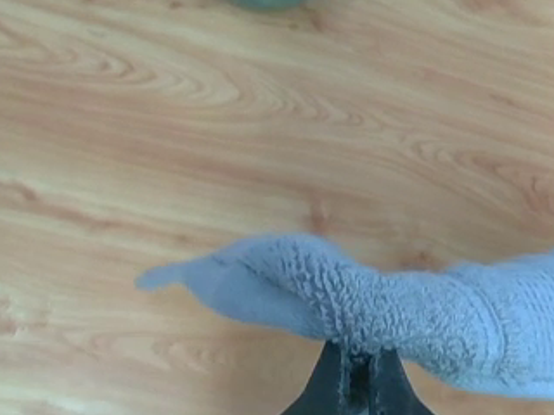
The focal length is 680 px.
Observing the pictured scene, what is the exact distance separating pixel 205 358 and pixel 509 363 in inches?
13.63

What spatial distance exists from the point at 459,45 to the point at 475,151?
102mm

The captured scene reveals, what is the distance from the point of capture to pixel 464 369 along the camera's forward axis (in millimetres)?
168

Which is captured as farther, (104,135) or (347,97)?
(347,97)

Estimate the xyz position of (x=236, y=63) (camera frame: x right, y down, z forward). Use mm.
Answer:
(-31, -116, 563)

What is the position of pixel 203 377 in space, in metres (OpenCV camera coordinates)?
(-0.052, 0.123, 0.491)

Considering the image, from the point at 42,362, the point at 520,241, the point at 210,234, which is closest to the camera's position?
the point at 42,362

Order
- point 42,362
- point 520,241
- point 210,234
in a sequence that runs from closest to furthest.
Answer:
1. point 42,362
2. point 210,234
3. point 520,241

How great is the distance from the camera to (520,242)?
567 mm

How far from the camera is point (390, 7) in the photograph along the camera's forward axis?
1.990 ft

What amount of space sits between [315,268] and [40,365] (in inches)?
14.49

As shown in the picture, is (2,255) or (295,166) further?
(295,166)

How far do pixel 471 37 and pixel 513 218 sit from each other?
6.85 inches

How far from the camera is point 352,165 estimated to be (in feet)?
1.83

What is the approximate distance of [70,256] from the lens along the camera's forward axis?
0.50m

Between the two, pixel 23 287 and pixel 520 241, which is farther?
pixel 520 241

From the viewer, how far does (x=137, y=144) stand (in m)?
0.53

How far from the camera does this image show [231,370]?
496 mm

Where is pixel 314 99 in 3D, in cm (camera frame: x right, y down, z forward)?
(3.2, -8.9, 56.8)

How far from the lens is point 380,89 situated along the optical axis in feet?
1.91

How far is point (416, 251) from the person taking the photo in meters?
0.55

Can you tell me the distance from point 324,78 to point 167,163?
150 millimetres

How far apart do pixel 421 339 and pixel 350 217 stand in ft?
1.27
